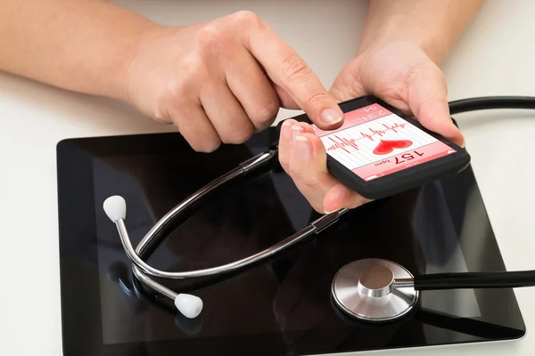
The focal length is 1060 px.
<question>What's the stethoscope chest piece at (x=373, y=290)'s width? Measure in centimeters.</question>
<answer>~4.6 centimeters</answer>
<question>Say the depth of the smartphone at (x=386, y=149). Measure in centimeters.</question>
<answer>~55.4 centimeters</answer>
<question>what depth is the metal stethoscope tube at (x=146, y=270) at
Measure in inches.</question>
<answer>~22.2 inches</answer>
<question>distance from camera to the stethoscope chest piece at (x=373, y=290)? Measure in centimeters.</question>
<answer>~55.3 centimeters</answer>
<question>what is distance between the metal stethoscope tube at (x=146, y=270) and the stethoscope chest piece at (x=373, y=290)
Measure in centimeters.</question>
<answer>~12.0 centimeters</answer>
